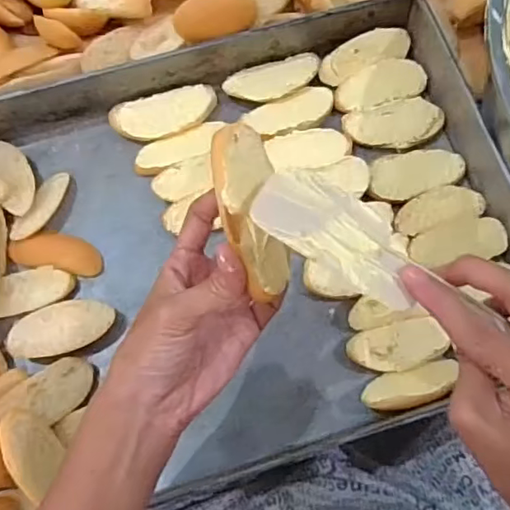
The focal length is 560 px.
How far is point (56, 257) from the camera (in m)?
0.49
